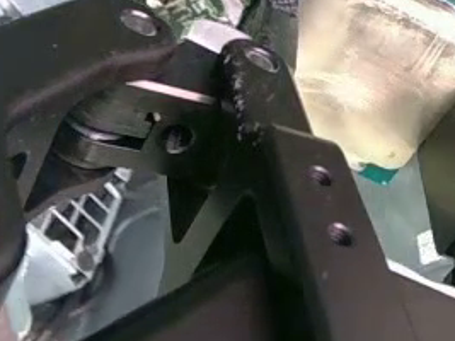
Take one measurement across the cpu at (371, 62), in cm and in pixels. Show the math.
Real span ≈ 3.9 cm
Endpoints: (297, 20), (450, 107)
Span in the image = √((450 - 297)² + (107 - 20)²) = 176 px
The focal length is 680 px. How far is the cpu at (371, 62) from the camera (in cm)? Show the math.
Depth = focal length · real span / span in the image = 680 · 3.9 / 176 = 15.1 cm
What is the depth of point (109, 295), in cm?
35.3
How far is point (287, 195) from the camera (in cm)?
8.1
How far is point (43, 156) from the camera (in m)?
0.091
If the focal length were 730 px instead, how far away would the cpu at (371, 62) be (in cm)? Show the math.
Depth = focal length · real span / span in the image = 730 · 3.9 / 176 = 16.2 cm
